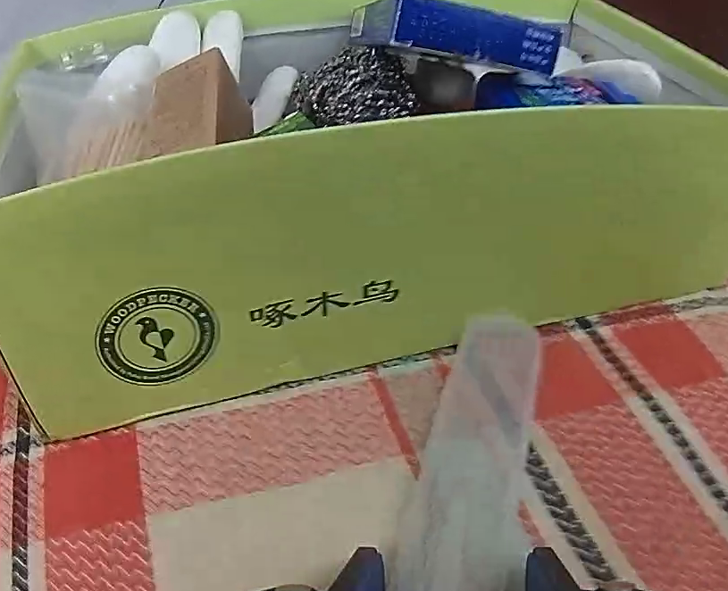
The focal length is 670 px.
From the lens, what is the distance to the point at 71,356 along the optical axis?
0.578 ft

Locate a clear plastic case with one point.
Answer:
[466, 512]

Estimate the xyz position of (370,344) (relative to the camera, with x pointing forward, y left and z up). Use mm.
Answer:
(211, -2, -15)

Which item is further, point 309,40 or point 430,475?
point 309,40

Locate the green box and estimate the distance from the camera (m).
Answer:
(377, 227), 0.184 m

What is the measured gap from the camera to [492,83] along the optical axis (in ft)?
0.74

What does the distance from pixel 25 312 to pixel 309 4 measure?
194mm

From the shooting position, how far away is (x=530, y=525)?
16.5 cm

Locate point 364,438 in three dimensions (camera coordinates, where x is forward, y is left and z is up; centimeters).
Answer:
(19.3, 0.0, -4.2)

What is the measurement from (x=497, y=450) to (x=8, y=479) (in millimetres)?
152

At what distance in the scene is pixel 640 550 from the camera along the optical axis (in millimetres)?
158

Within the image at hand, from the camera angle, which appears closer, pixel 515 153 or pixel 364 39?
pixel 515 153

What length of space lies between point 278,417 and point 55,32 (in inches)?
7.83

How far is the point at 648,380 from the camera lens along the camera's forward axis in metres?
0.21

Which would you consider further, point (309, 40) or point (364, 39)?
point (309, 40)

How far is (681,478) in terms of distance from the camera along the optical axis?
0.18 m

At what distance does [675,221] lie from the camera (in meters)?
0.22

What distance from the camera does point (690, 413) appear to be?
20.0 cm

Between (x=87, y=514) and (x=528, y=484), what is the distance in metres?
0.13
